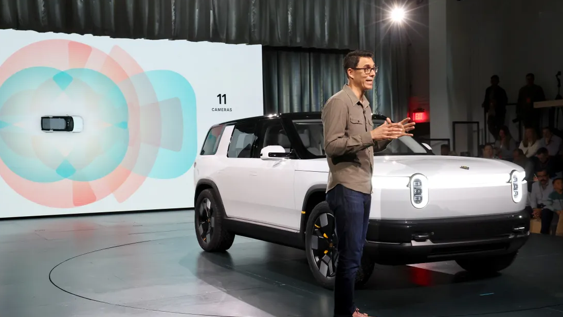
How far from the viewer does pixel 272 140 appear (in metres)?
6.18

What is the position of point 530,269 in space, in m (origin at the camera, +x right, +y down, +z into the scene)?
(2.22, 0.99, 5.77)

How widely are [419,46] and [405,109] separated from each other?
449cm

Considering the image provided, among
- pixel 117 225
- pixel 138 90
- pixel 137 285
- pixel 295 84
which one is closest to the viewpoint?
pixel 137 285

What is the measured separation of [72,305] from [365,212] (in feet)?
7.77

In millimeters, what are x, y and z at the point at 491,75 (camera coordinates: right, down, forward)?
(5063, -1992, 15685)

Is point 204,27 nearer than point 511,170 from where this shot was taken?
No

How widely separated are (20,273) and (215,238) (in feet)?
6.35

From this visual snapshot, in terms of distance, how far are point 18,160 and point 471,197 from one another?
8.93 meters

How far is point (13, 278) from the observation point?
5877mm

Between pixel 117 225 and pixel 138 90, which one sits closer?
pixel 117 225

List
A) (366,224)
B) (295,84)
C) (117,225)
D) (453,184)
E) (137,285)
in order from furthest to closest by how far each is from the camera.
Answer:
(295,84) → (117,225) → (137,285) → (453,184) → (366,224)

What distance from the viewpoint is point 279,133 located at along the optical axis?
615cm

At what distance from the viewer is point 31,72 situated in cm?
1140

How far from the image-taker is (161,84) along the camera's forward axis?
1246 cm

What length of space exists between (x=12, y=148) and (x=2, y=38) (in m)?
1.93

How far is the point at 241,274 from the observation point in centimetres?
586

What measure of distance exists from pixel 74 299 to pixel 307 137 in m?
2.30

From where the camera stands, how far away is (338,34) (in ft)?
48.1

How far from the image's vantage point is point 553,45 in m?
14.4

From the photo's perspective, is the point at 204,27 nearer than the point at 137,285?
No

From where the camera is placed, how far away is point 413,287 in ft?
16.9

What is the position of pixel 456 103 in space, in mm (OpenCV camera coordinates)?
(4159, -1311, 15408)
